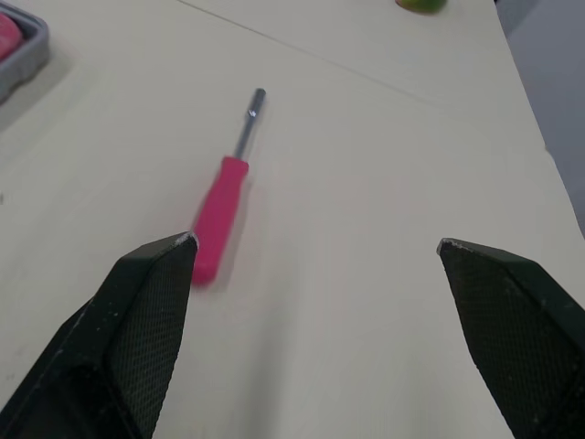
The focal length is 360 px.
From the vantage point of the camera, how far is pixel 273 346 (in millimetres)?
183

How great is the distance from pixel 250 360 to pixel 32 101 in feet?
0.66

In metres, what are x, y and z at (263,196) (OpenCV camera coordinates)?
(-0.020, -0.016, 0.236)

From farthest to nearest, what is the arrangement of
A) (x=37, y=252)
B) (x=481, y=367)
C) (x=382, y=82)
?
(x=382, y=82) > (x=37, y=252) > (x=481, y=367)

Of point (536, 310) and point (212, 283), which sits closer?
point (536, 310)

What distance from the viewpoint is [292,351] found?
185 mm

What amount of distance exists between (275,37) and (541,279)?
1.148ft

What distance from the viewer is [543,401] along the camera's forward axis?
0.06 metres

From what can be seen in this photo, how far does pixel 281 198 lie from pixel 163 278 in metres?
0.17

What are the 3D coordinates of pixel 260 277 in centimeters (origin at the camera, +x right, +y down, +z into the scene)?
(-1.9, 3.2, 20.4)

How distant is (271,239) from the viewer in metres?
0.22

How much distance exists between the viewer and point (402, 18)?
480 mm

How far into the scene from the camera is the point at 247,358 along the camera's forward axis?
0.18 metres

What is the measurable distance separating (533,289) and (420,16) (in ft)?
1.77

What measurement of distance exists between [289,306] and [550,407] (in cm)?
14.7

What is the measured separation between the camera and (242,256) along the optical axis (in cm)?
20.8

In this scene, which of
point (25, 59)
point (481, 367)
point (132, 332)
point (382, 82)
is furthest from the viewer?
point (382, 82)

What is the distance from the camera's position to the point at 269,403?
0.17m

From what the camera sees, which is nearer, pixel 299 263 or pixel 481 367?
pixel 481 367

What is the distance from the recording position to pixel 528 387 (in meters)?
0.07

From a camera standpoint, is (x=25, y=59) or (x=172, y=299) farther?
(x=25, y=59)

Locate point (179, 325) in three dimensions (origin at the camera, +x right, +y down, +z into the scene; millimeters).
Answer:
(-27, 25, 85)

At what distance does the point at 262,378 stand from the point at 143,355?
0.12 m
